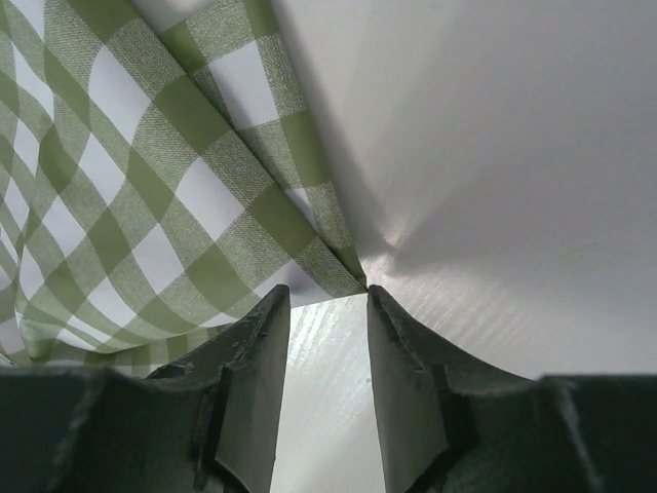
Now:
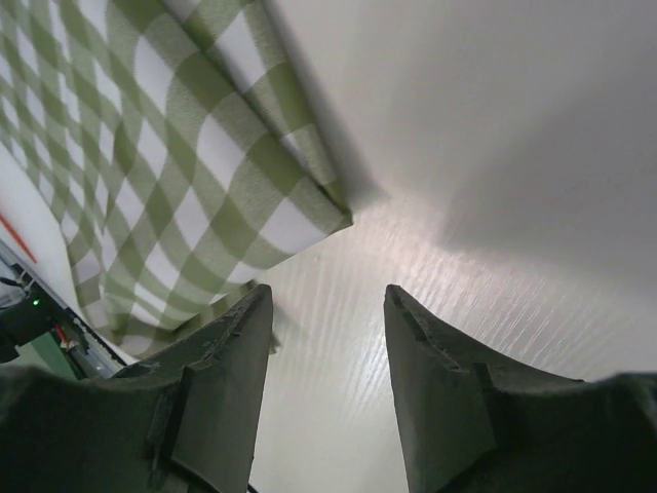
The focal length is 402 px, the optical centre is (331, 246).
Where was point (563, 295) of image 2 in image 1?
[559, 346]
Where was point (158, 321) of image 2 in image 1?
[94, 348]
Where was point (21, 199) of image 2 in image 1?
out of view
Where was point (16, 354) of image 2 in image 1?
out of view
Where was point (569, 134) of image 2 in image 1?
[596, 207]
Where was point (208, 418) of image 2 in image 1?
on the gripper
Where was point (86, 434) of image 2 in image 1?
on the gripper
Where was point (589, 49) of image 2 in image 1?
[635, 133]
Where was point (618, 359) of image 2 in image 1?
hidden
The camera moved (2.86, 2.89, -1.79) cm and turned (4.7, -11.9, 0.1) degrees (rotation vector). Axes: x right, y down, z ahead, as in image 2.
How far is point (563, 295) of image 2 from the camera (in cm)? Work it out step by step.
Same point in image 1: (559, 346)
Lens distortion: small
Corrected for the turn = (559, 346) rotated by (-4.7, 11.9, -0.1) degrees = (695, 401)
Parallax in x = 695 - 563 = 132 px
Pixels from centre = 695 - 331 = 364 px
Depth = (focal length * move right - pixels from centre * move ahead) / parallax = (402 * 2.86 - 364 * (-1.79)) / 132 = (1149.72 - (-651.56)) / 132 = 1801.28 / 132 = 13.6 cm
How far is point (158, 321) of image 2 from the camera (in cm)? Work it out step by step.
Same point in image 1: (94, 348)
Lens distortion: small
Corrected for the turn = (94, 348) rotated by (-4.7, 11.9, -0.1) degrees = (192, 373)
Parallax in y = 373 - 321 = 52 px
Pixels from centre = 373 - 246 = 127 px
Depth = (focal length * move down - pixels from centre * move ahead) / parallax = (402 * 2.89 - 127 * (-1.79)) / 52 = (1161.78 - (-227.33)) / 52 = 1389.11 / 52 = 26.7 cm
